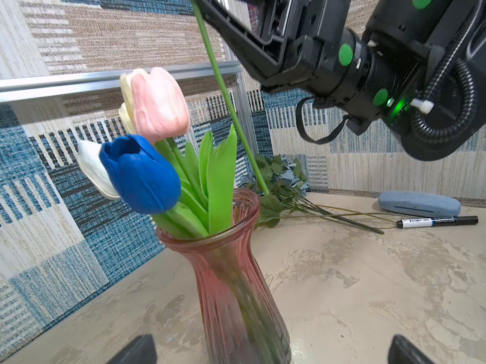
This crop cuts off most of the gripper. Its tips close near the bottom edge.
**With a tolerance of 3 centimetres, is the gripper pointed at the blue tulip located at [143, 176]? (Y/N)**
N.

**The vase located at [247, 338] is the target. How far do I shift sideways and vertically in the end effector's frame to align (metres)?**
To center the vase located at [247, 338] on the tool axis, the gripper moves 0.021 metres to the left and 0.141 metres down.

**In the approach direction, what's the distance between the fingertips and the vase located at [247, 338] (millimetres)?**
About 112 millimetres, forward only.

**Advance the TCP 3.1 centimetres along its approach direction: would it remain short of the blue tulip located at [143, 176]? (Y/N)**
Y.

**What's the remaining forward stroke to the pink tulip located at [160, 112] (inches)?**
I'd say 4.3 inches.

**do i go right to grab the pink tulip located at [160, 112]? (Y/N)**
N.

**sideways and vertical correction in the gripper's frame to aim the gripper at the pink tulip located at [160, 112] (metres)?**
The gripper should go 0.069 metres to the left and 0.069 metres up.

